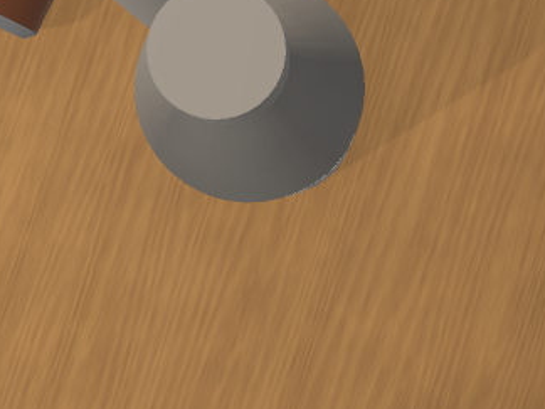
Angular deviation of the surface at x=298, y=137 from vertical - 29°
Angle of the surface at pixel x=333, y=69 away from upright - 29°
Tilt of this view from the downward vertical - 5°
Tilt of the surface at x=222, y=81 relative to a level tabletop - 0°
